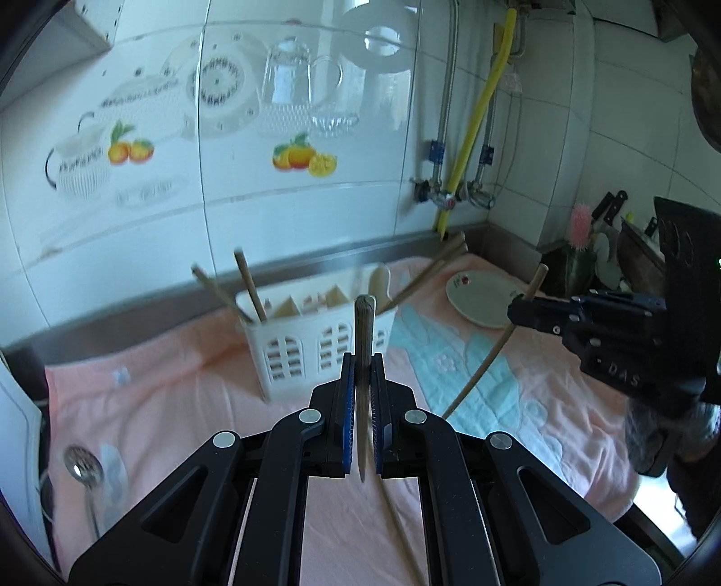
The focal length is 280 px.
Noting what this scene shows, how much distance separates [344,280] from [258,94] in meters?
0.272

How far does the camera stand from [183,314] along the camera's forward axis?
1.116 feet

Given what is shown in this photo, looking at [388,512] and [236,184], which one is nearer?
[388,512]

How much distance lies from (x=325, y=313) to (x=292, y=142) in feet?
0.773

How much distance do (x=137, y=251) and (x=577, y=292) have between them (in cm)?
88.6

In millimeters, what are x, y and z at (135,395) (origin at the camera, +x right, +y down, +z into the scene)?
(-332, 151, 280)

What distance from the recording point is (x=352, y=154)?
1.274 ft

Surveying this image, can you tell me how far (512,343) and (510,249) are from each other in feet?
0.914

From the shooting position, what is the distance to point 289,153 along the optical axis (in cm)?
33.7

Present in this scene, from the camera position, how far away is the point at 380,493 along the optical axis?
24.8 cm

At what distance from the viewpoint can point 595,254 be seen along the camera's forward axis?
484 mm

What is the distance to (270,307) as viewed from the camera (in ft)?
1.042

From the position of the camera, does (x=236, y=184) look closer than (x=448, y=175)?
Yes

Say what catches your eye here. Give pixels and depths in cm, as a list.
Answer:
- wall tiles [316, 217]: 41.6 cm
- utensil caddy [316, 334]: 29.6 cm

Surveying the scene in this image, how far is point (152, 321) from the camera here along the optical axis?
12.32 inches

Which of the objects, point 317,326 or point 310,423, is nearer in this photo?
point 310,423

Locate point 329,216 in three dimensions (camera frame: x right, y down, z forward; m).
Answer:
(-0.054, -0.120, 0.429)

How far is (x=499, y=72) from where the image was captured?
32.4 centimetres
